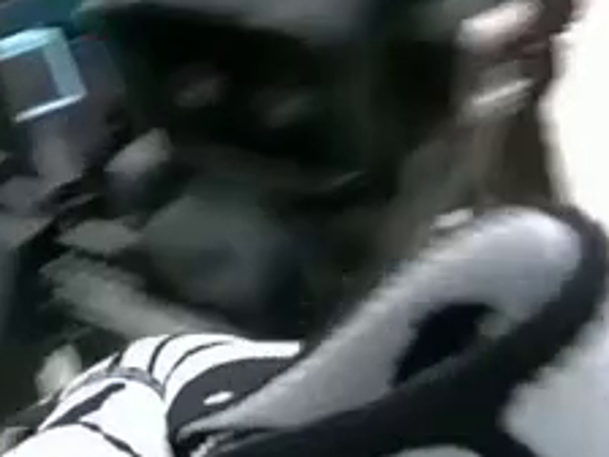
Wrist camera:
the surface at x=381, y=240 camera distance (inches): 7.0
the surface at x=227, y=150 camera distance (inches): 7.1
the surface at x=167, y=420 camera distance (inches): 3.7
the surface at x=58, y=20 camera distance (inches): 92.5
the surface at x=449, y=88 camera distance (inches): 7.0
the surface at x=591, y=194 camera distance (inches): 80.9
